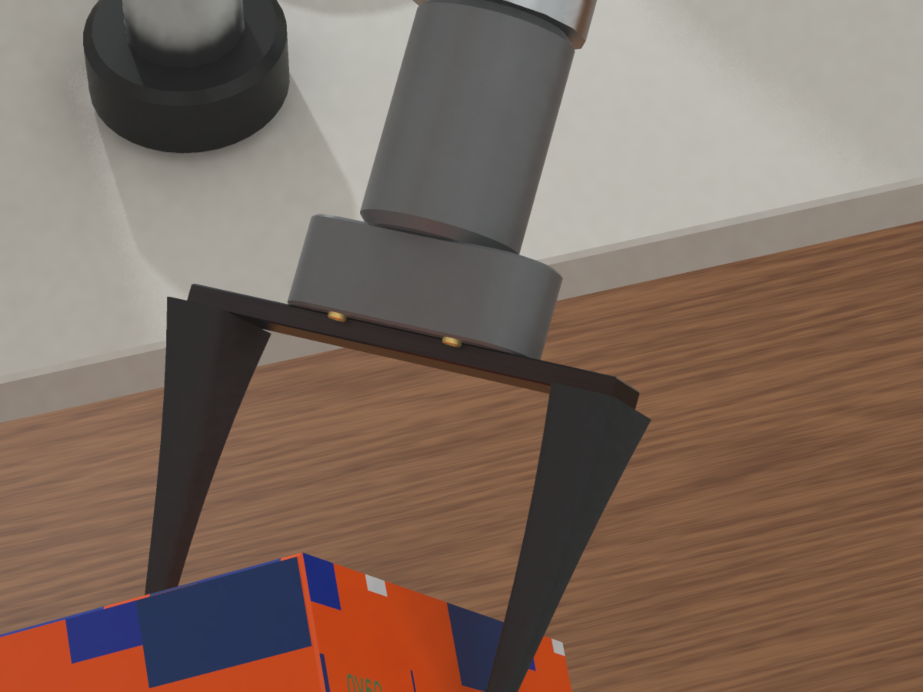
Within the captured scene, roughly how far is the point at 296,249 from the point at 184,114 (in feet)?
0.23

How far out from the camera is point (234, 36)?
1160mm

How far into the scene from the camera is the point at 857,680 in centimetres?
180.7

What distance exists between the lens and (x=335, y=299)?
76.2 cm

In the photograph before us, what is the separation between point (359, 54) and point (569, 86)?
0.09 metres

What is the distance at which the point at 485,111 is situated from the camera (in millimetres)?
753

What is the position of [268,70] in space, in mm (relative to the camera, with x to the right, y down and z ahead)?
(-78, -111, 1161)

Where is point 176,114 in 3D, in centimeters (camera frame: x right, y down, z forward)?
(-11.3, -9.2, 115.2)

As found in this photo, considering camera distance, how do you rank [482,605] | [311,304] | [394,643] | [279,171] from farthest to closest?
[482,605], [279,171], [311,304], [394,643]

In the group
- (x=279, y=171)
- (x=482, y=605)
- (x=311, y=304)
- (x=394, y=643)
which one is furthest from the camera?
(x=482, y=605)

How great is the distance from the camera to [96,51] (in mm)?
1162

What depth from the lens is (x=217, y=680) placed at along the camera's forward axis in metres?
0.67

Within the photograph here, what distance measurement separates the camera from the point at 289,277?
1132 millimetres

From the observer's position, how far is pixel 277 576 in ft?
2.19

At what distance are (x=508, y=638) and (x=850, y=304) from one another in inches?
51.24

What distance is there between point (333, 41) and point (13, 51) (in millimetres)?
134

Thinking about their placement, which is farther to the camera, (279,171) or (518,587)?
(279,171)

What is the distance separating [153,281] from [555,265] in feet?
0.52

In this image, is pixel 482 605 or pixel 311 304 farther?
pixel 482 605

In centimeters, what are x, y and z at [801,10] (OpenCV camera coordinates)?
(14.5, -14.3, 123.1)

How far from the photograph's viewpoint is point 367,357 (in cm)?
197.3

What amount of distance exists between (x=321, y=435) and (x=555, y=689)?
1.12 meters
